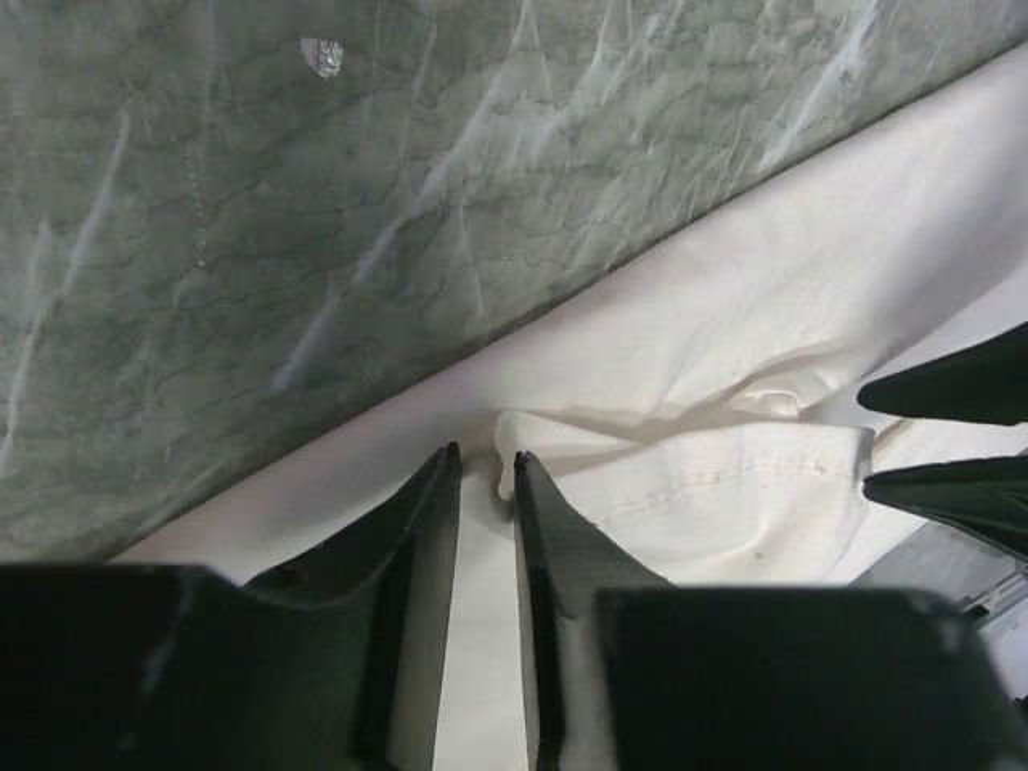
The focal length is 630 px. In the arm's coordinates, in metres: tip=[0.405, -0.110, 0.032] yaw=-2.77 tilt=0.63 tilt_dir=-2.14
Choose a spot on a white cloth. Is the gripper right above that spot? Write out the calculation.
White cloth: at (665, 389)
Spot straight below the gripper: (463, 438)
Offset right in the picture: about 0.067 m
Offset up in the picture: about -0.005 m (as if seen from straight overhead; perspective puts the point's pixel above the landing spot)
Picture right, in the arm's axes = (cos(yaw), sin(yaw)) = (cos(-2.77), sin(-2.77)) = (-0.932, -0.363)
Picture up, in the arm's axes = (-sin(yaw), cos(yaw)) = (0.363, -0.932)
Move = offset right * picture right + offset up * picture up = 0.067 * (-0.932, -0.363) + (-0.005) * (0.363, -0.932) = (-0.064, -0.020) m
Goal = tip + move = (0.405, -0.110) + (-0.064, -0.020) = (0.341, -0.130) m
Distance to move = sqrt((-0.064)^2 + (-0.020)^2) = 0.067 m
Lined up (within 0.02 m)? 0.067 >= 0.02, so no
